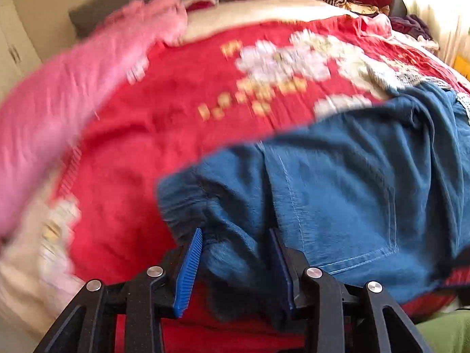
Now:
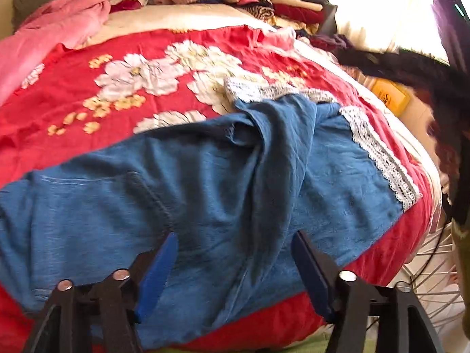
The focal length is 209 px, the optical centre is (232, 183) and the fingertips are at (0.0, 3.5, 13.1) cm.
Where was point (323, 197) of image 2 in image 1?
[467, 173]
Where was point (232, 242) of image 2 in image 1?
[428, 213]
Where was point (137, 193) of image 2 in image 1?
[359, 167]
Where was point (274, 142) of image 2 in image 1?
[435, 125]
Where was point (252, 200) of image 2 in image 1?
[437, 175]
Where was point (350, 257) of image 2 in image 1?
out of view
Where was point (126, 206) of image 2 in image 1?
[351, 179]
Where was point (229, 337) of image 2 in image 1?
[422, 300]
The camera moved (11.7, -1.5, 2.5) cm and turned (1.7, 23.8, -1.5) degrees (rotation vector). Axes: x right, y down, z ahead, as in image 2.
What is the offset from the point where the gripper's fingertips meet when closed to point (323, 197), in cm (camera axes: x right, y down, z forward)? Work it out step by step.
Match in image 1: (467, 173)
Lens distortion: too large to triangulate
Estimated depth ≈ 20.5 cm
Right of the camera ≈ 9.5 cm
Down from the camera ≈ 1.5 cm
Offset = (right, down, depth) − fingertips = (9.5, 1.5, 20.5) − (0.0, 3.5, 13.1) = (9.5, -2.0, 7.4) cm
Would the fingertips close on that exact spot? no
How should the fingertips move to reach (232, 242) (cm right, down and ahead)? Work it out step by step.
Match in image 1: (428, 213)
Lens distortion: too large to triangulate
Estimated depth ≈ 16.4 cm
Right of the camera ≈ 0.0 cm
Down from the camera ≈ 4.8 cm
Offset = (right, down, depth) − fingertips = (0.0, 4.8, 16.4) − (0.0, 3.5, 13.1) = (0.0, 1.3, 3.3) cm
Would the fingertips close on that exact spot? no
